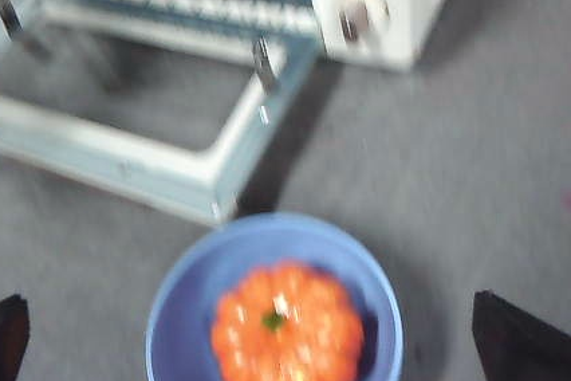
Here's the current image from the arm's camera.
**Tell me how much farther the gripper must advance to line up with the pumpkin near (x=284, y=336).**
15.5 cm.

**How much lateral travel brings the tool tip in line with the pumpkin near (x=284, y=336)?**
Right 1.8 cm.

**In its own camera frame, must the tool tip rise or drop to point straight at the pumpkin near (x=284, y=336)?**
Down.

